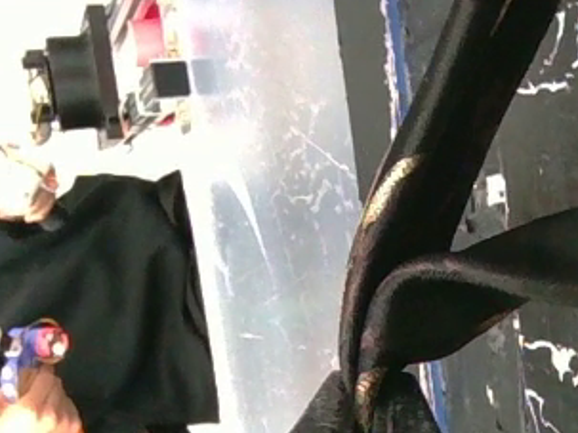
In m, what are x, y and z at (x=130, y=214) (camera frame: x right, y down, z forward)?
(-0.196, 0.000, 1.103)

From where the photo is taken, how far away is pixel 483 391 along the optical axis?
29.6cm

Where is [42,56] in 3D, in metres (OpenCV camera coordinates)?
(-0.277, -0.181, 1.024)

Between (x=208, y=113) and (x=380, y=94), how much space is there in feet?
1.161

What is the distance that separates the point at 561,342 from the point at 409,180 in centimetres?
14.0

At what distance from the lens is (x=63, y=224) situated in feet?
3.674

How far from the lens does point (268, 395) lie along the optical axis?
620 millimetres

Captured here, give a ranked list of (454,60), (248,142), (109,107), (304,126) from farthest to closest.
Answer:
(109,107)
(248,142)
(304,126)
(454,60)

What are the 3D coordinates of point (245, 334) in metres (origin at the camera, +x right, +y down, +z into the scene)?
(-0.033, 0.095, 0.668)

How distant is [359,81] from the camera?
0.364m

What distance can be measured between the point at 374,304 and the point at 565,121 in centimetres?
12.4

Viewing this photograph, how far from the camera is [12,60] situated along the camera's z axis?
1.054m

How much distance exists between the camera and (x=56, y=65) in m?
1.010

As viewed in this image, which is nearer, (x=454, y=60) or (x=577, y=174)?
(x=454, y=60)

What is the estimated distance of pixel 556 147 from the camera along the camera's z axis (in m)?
0.230

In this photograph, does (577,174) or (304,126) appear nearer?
(577,174)

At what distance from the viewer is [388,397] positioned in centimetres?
12.4

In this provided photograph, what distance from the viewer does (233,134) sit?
1.989 feet

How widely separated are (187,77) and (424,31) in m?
0.466

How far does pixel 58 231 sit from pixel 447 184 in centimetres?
104.4

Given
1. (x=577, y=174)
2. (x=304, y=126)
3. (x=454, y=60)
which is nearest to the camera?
(x=454, y=60)

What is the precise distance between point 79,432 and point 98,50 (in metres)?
0.461

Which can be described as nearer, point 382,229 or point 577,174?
point 382,229
